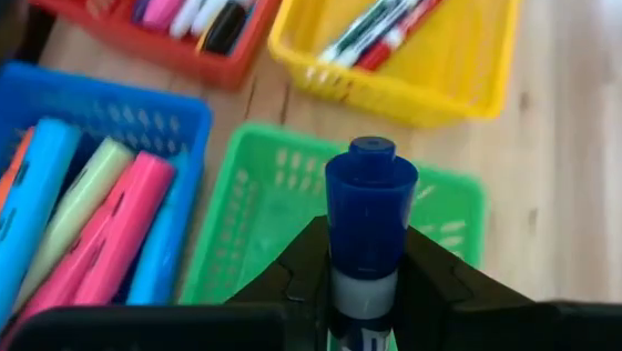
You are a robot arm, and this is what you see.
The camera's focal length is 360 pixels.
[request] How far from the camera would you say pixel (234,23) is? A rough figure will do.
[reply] 0.20 m.
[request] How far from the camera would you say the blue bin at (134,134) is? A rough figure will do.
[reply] 0.18 m.
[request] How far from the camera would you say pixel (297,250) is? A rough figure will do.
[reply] 0.08 m.
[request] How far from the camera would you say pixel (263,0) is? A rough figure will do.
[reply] 0.18 m.
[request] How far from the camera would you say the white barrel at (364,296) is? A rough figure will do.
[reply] 0.08 m.
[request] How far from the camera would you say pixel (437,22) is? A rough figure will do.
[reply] 0.24 m.
